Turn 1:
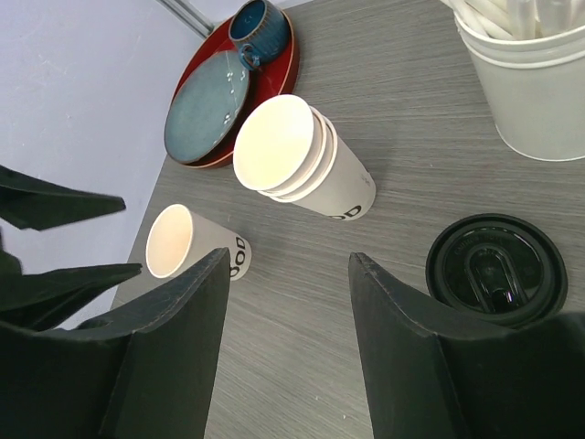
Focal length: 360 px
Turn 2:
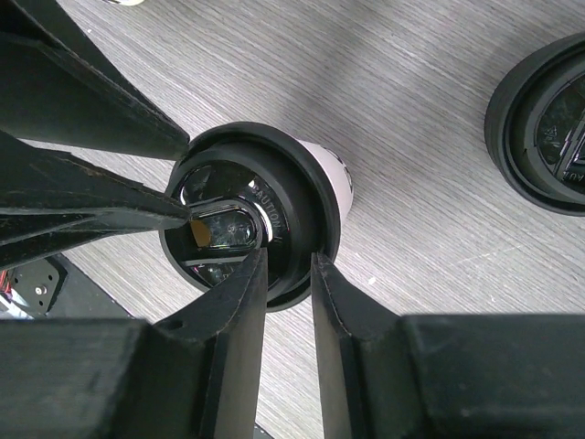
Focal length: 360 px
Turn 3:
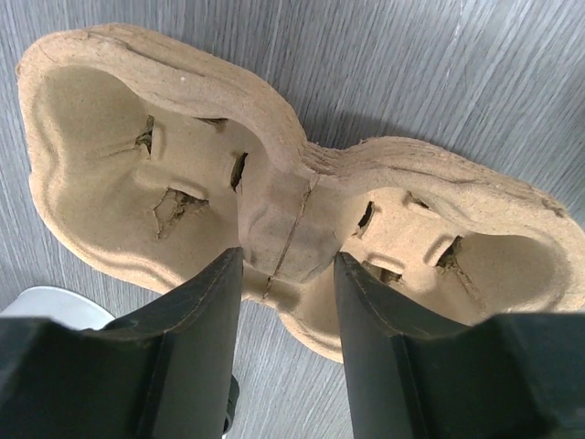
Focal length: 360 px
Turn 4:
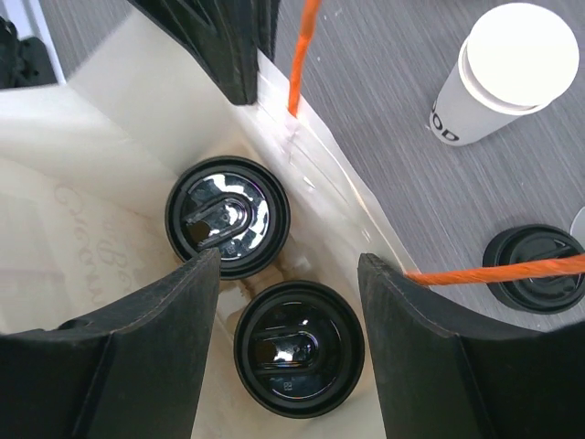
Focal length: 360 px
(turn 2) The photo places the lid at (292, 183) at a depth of 145 mm.
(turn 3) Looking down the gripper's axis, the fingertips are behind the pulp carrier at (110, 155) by 31 mm.
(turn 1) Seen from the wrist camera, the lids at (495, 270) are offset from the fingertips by 142 mm right.
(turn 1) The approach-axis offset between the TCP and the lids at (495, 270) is 49 mm.
